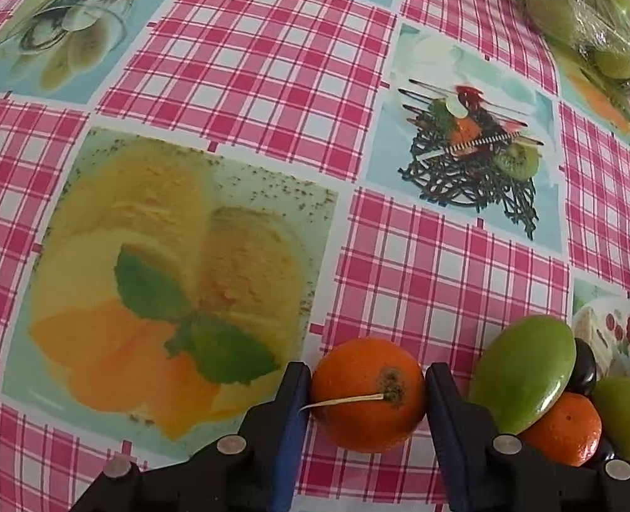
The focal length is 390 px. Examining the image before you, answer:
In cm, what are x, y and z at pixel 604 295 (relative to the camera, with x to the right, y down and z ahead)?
(16.7, 2.1, 17.6)

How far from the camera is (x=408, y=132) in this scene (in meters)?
0.175

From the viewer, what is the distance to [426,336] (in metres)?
0.148

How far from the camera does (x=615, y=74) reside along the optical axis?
0.243m

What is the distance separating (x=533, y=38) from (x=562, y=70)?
36 mm

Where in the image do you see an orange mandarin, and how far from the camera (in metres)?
(367, 394), 0.102 metres

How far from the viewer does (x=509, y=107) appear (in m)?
0.199

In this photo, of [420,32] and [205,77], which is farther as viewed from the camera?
[420,32]

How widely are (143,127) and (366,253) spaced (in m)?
0.110

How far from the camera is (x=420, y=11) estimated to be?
0.206 metres

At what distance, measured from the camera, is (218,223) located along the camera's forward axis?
144 millimetres

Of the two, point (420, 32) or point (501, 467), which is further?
point (420, 32)

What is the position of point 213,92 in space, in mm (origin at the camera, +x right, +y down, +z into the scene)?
(-47, -74, 160)

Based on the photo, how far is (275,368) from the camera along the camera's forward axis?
0.437 ft

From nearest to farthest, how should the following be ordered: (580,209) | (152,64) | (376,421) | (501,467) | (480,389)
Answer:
(501,467)
(376,421)
(480,389)
(152,64)
(580,209)

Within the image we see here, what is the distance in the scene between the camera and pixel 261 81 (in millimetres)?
166

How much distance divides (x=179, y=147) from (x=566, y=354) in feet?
0.582

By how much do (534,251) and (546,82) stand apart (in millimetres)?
140
